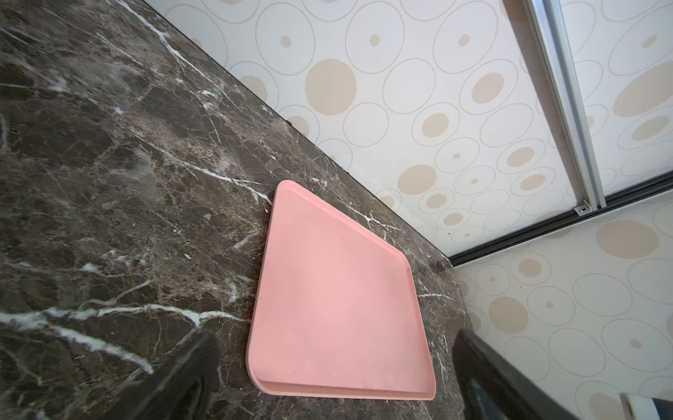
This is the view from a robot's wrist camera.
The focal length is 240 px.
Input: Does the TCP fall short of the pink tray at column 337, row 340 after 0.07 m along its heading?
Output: yes
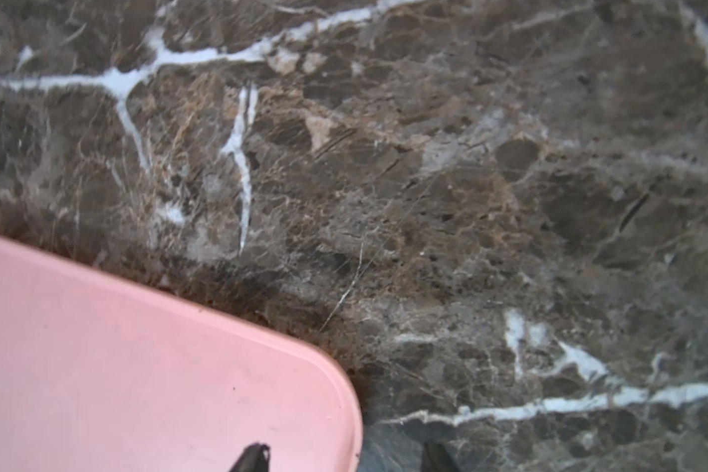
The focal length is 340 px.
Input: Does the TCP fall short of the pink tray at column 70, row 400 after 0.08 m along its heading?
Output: no
